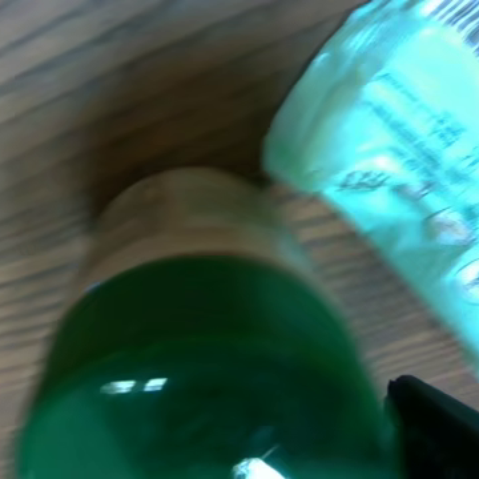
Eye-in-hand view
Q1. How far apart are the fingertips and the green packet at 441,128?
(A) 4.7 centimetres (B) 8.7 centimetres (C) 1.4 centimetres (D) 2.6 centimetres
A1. (B) 8.7 centimetres

